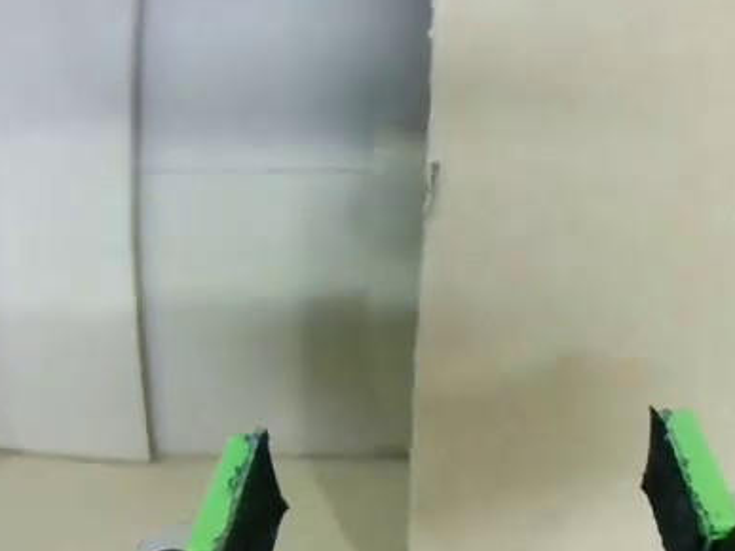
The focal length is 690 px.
camera-to-surface at <149, 27> distance	25.6 centimeters.
camera-to-surface at <116, 531> distance	24.0 centimeters.
camera-to-surface at <114, 506> distance	25.6 centimeters.
camera-to-surface at <204, 103> distance	26.3 centimeters.
camera-to-surface at <251, 128> distance	26.6 centimeters.
